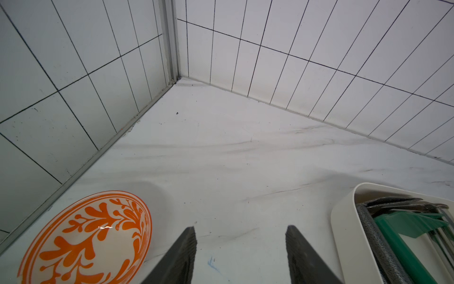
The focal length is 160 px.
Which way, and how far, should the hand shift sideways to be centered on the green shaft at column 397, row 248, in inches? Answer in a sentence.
Measured left/right from the fingertips, the green shaft at column 397, row 248 sits 9.5 in right.

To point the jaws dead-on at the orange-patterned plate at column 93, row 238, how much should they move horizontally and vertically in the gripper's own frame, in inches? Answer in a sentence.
It's 7.0 in left and 4.1 in down in the gripper's frame.

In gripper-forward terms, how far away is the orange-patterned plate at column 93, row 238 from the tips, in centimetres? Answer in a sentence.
The axial distance from the jaws to the orange-patterned plate at column 93, row 238 is 6.6 cm.

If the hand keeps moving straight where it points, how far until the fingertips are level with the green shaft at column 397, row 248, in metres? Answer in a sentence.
Along the tool axis, the green shaft at column 397, row 248 sits beyond the tool tip by 0.080 m.

